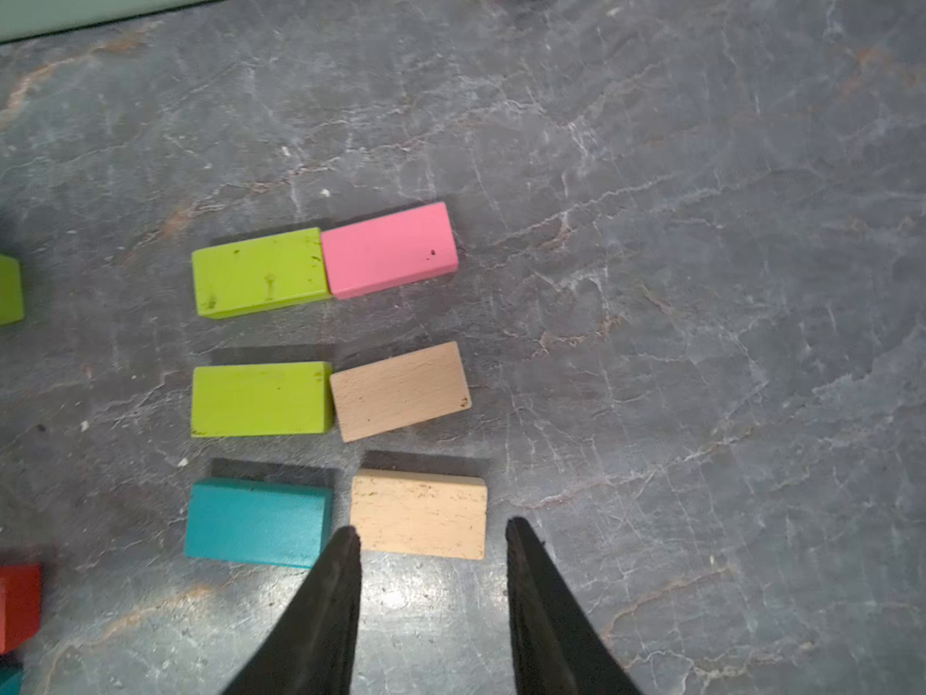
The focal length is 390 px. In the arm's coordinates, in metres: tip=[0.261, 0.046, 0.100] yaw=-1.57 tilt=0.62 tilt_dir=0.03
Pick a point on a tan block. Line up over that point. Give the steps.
Tan block: at (401, 390)
Spot straight below the gripper: (436, 489)
Offset right in the image ≈ -0.016 m
Offset up in the image ≈ 0.040 m
Image right, in the arm's axes = (cos(yaw), sin(yaw)) = (cos(-1.57), sin(-1.57)) = (0.001, -1.000)
Image up, in the arm's axes = (-sin(yaw), cos(yaw)) = (1.000, 0.001)
Move = offset right · image right + offset up · image up = -0.016 · (0.001, -1.000) + 0.040 · (1.000, 0.001) = (0.040, 0.016) m
New position = tip + move = (0.261, 0.046) + (0.040, 0.016) = (0.301, 0.062) m
Length of the move = √(0.040² + 0.016²) = 0.043 m
Lined up already (within 0.02 m)? 0.043 ≥ 0.02, so no
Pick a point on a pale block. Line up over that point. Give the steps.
Pale block: at (419, 512)
Spot straight below the gripper: (436, 489)
Offset right in the image ≈ -0.007 m
Offset up in the image ≈ -0.010 m
Image right, in the arm's axes = (cos(yaw), sin(yaw)) = (cos(-1.57), sin(-1.57)) = (0.001, -1.000)
Image up, in the arm's axes = (-sin(yaw), cos(yaw)) = (1.000, 0.001)
Move = offset right · image right + offset up · image up = -0.007 · (0.001, -1.000) + (-0.010) · (1.000, 0.001) = (-0.010, 0.007) m
New position = tip + move = (0.261, 0.046) + (-0.010, 0.007) = (0.251, 0.053) m
Length of the move = √((-0.010)² + 0.007²) = 0.012 m
Lined up already (within 0.02 m)? 0.012 < 0.02, so yes
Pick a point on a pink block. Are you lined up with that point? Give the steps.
Pink block: at (389, 250)
Spot straight below the gripper: (436, 489)
Offset right in the image ≈ -0.023 m
Offset up in the image ≈ 0.099 m
Image right, in the arm's axes = (cos(yaw), sin(yaw)) = (cos(-1.57), sin(-1.57)) = (0.001, -1.000)
Image up, in the arm's axes = (-sin(yaw), cos(yaw)) = (1.000, 0.001)
Move = offset right · image right + offset up · image up = -0.023 · (0.001, -1.000) + 0.099 · (1.000, 0.001) = (0.099, 0.023) m
New position = tip + move = (0.261, 0.046) + (0.099, 0.023) = (0.360, 0.069) m
Length of the move = √(0.099² + 0.023²) = 0.102 m
Lined up (within 0.02 m)? 0.102 ≥ 0.02, so no
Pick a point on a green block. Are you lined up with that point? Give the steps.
Green block: at (259, 271)
Spot straight below the gripper: (436, 489)
Offset right in the image ≈ -0.083 m
Offset up in the image ≈ 0.090 m
Image right, in the arm's axes = (cos(yaw), sin(yaw)) = (cos(-1.57), sin(-1.57)) = (0.001, -1.000)
Image up, in the arm's axes = (-sin(yaw), cos(yaw)) = (1.000, 0.001)
Move = offset right · image right + offset up · image up = -0.083 · (0.001, -1.000) + 0.090 · (1.000, 0.001) = (0.090, 0.083) m
New position = tip + move = (0.261, 0.046) + (0.090, 0.083) = (0.351, 0.129) m
Length of the move = √(0.090² + 0.083²) = 0.122 m
Lined up (within 0.02 m)? 0.122 ≥ 0.02, so no
